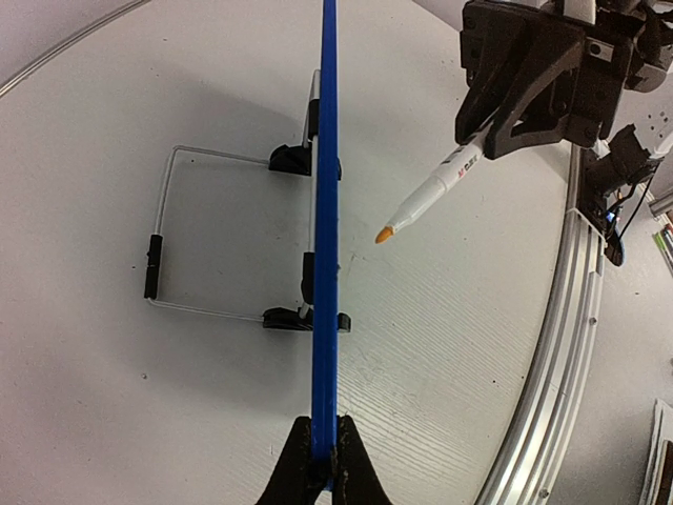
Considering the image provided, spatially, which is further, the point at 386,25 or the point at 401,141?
the point at 386,25

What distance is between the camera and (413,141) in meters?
0.428

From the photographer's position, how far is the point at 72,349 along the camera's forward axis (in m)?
0.236

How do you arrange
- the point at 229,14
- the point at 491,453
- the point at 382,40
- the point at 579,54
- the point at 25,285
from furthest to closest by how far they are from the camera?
the point at 382,40 → the point at 229,14 → the point at 491,453 → the point at 25,285 → the point at 579,54

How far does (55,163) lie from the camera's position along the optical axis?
0.939 ft

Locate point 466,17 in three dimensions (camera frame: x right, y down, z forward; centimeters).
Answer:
(8.0, -13.2, 16.8)

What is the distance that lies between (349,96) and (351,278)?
9.40 inches

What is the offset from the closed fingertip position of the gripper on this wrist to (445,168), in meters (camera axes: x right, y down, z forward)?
(0.047, -0.083, 0.042)

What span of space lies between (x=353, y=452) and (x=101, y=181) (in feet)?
1.102

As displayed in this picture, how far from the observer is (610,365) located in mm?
396

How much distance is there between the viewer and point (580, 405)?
0.354 m

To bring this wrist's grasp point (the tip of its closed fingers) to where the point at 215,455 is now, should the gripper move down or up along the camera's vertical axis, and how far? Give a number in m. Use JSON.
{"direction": "down", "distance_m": 0.114}

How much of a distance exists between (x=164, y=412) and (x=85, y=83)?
1.219 ft

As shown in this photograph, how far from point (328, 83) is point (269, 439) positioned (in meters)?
0.262

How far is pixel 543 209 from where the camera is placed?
464mm

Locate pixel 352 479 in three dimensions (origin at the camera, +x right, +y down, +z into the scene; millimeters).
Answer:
(5, 47, 62)

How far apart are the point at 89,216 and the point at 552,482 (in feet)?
1.870

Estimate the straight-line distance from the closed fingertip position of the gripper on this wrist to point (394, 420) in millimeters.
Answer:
235

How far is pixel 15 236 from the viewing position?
25.0cm

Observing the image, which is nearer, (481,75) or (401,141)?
(481,75)

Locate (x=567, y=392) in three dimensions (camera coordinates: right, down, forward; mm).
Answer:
(294, 180, 346)

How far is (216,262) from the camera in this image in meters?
0.303

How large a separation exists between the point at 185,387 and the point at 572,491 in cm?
47.2

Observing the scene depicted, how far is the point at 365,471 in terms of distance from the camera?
0.065 meters

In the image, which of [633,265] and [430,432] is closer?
[430,432]

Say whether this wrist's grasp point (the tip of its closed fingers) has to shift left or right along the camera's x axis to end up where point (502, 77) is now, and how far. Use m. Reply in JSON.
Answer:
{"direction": "right", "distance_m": 0.083}

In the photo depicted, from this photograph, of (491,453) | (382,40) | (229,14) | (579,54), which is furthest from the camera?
(382,40)
